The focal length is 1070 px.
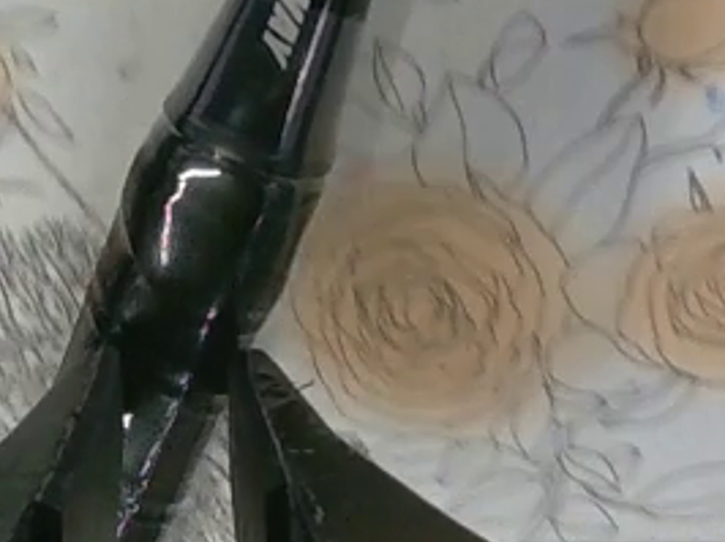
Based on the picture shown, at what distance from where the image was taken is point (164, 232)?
0.138 m

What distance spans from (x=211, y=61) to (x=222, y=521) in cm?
8.5

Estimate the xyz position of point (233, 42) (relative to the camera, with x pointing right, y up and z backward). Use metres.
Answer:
(-0.016, 0.028, -0.131)

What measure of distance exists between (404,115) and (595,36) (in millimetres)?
27

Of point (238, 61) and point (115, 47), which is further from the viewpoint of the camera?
point (115, 47)

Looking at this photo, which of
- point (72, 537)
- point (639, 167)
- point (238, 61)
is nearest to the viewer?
point (72, 537)

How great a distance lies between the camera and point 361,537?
3.35 inches

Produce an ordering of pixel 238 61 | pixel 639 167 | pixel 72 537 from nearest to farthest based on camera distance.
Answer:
pixel 72 537 → pixel 238 61 → pixel 639 167

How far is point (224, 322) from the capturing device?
0.474 ft

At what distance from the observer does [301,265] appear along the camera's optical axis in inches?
6.40

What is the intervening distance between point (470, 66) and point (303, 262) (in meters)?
0.038

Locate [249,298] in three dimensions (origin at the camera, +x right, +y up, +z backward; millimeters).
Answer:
(-16, -4, -144)

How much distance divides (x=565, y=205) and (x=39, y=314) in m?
0.085

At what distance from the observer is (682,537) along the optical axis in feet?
0.557

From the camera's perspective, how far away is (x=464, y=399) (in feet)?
0.546

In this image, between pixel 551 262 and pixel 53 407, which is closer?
pixel 53 407

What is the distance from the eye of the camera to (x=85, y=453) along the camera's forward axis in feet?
0.376

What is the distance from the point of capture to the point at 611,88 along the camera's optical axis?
148 millimetres

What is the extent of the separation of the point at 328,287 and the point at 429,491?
37 millimetres

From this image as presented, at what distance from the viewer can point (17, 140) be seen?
6.37 inches

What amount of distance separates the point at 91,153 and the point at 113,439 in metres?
0.047

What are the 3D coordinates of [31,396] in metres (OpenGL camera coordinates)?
(-0.057, -0.022, -0.178)

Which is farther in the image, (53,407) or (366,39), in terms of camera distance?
(366,39)
